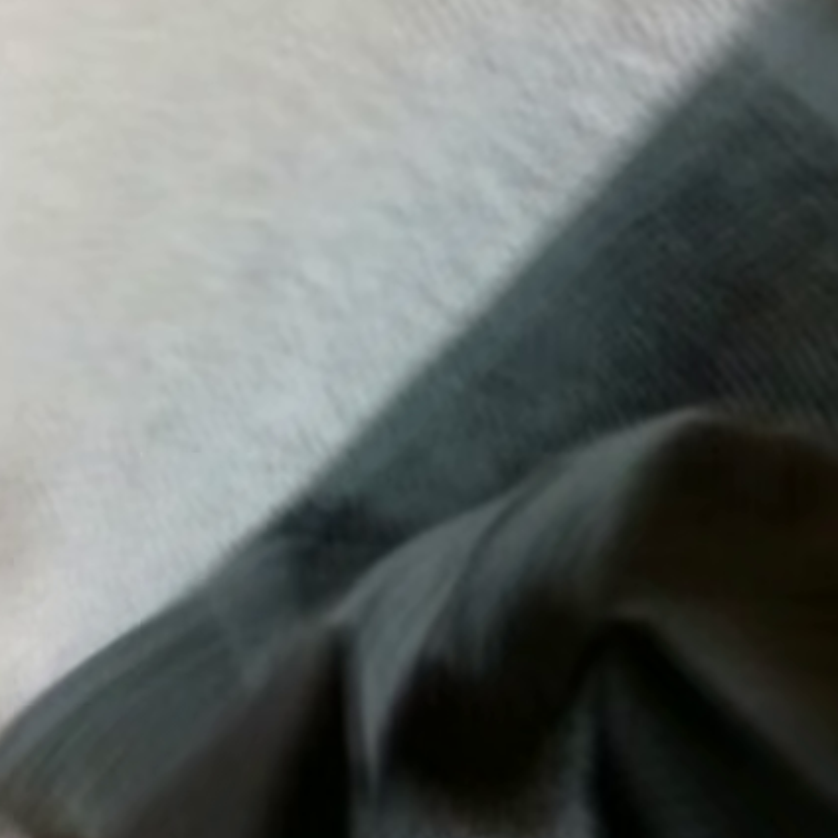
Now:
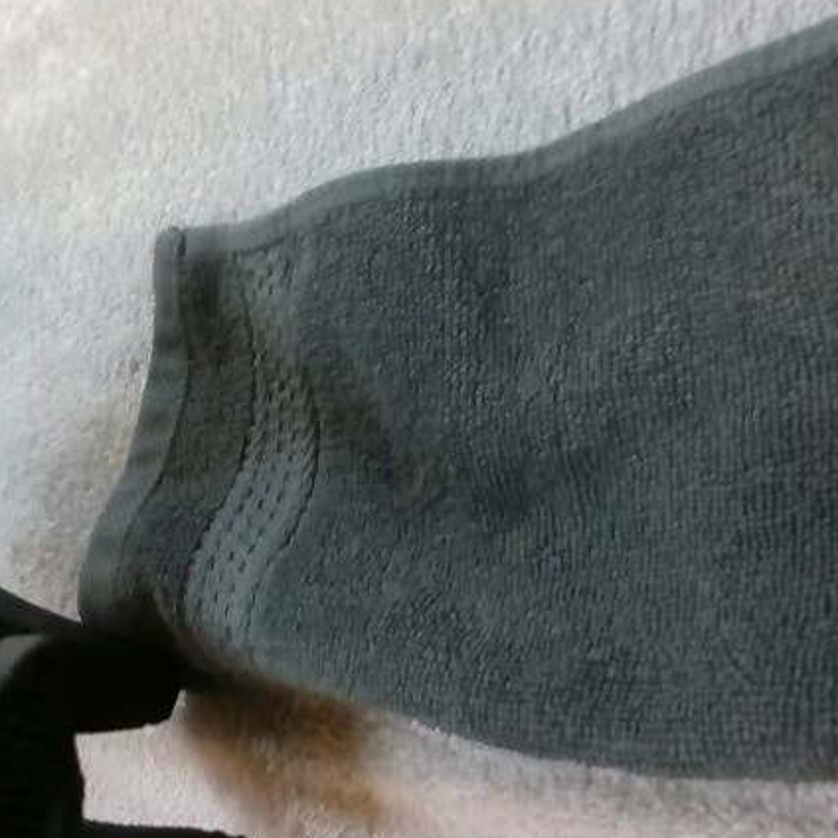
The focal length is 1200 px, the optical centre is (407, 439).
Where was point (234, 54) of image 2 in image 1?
[7, 468]
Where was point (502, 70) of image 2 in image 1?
[249, 407]
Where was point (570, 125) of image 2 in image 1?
[336, 447]
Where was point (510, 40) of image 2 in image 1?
[243, 373]
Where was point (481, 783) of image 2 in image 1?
out of view
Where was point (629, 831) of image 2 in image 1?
out of view
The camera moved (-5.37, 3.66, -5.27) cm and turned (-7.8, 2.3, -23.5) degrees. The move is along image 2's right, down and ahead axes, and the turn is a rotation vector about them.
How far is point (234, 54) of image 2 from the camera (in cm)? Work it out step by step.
Same point in image 1: (7, 468)
Lens distortion: small
Corrected for the turn = (7, 468) rotated by (7.8, -2.3, 23.5) degrees = (3, 130)
Shift in x = 3 - 234 = -231 px
Pixels from centre = 3 - 407 = -404 px
Depth = (focal length * move right - pixels from centre * move ahead) / shift = (1200 * (-5.37) - (-404) * (-5.27)) / (-231) = (-6444 - 2129.08) / (-231) = -8573.08 / (-231) = 37.1 cm
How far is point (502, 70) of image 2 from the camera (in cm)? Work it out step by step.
Same point in image 1: (249, 407)
Lens distortion: small
Corrected for the turn = (249, 407) rotated by (7.8, -2.3, 23.5) degrees = (258, 174)
Shift in x = 258 - 502 = -244 px
Pixels from centre = 258 - 407 = -149 px
Depth = (focal length * move right - pixels from centre * move ahead) / shift = (1200 * (-5.37) - (-149) * (-5.27)) / (-244) = (-6444 - 785.23) / (-244) = -7229.23 / (-244) = 29.6 cm
